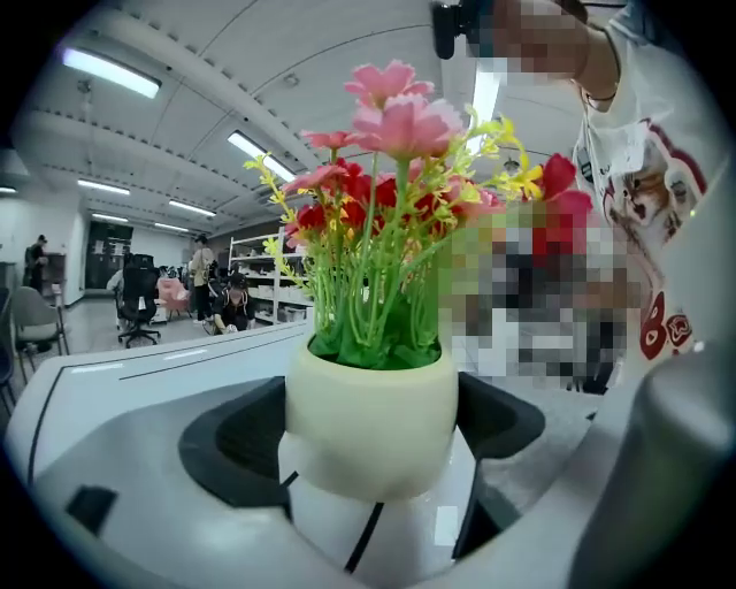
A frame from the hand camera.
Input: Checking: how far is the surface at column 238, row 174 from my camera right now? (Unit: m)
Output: roughly 2.536 metres
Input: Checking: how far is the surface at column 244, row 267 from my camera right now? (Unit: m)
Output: roughly 3.862 metres
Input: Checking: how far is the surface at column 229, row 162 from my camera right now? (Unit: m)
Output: roughly 2.144 metres
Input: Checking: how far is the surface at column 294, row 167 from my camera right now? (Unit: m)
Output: roughly 2.540 metres
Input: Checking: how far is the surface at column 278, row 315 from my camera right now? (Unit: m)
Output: roughly 3.211 metres
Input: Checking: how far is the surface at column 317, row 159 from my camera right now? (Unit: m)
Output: roughly 2.344 metres
